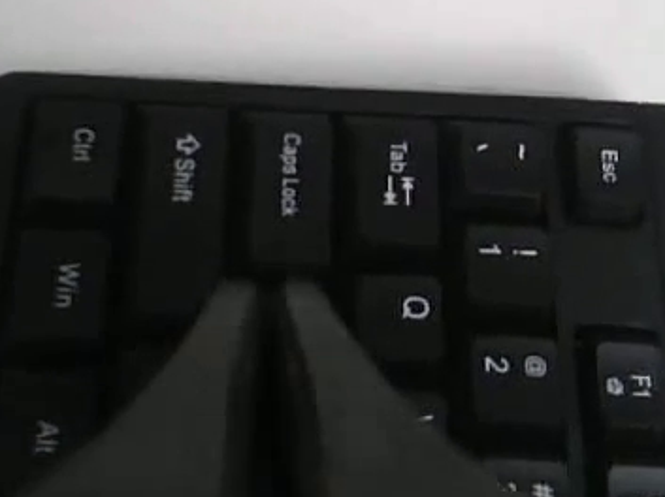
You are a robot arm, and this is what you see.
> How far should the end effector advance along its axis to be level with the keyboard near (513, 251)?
about 4.3 centimetres
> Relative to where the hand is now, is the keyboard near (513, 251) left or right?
right
